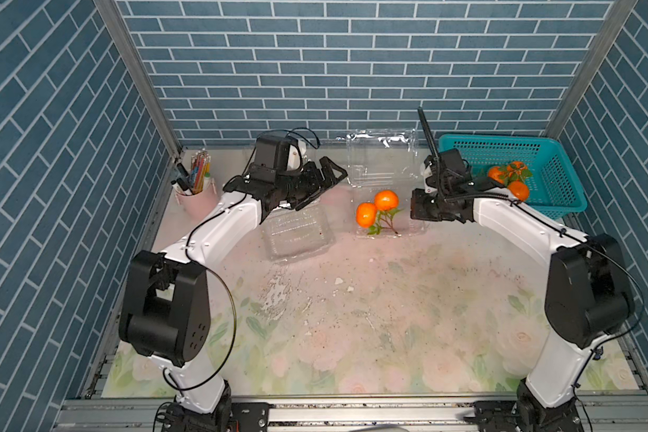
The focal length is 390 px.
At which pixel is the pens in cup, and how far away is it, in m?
(190, 181), 1.001 m
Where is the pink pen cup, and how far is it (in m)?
(193, 204), 1.009 m
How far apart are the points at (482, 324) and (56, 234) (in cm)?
90.9
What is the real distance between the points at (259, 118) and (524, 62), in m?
0.77
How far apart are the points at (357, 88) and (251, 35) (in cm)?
31.5
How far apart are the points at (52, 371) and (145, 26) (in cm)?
78.0
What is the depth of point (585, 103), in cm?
108.2
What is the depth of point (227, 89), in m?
1.10
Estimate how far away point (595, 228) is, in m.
1.04
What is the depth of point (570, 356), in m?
0.55
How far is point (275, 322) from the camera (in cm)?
88.4
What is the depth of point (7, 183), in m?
0.65
